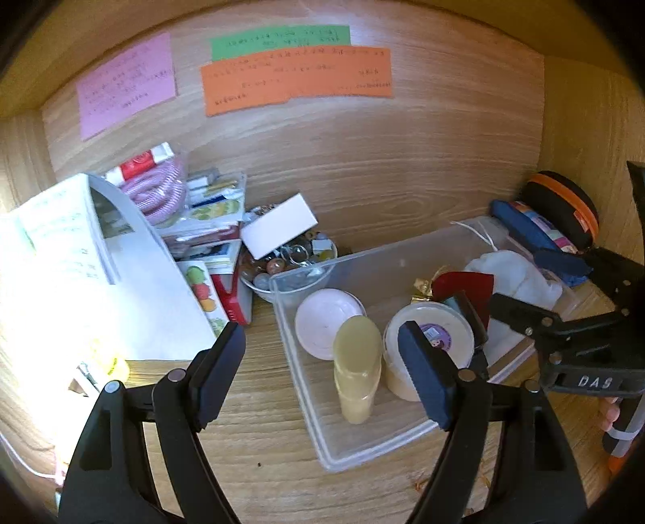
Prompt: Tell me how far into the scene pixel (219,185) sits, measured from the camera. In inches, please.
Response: Looks like 8.5 in.

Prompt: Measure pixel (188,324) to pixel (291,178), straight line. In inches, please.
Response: About 7.6 in apart.

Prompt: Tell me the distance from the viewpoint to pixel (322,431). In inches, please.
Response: Close to 4.3 in.

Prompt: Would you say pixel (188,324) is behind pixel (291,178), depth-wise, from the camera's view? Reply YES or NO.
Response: NO

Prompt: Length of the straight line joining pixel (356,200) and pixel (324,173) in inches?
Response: Best guess: 2.2 in.

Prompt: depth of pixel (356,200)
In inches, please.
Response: About 12.1 in from the camera.

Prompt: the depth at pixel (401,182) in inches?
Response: 11.9 in, roughly.

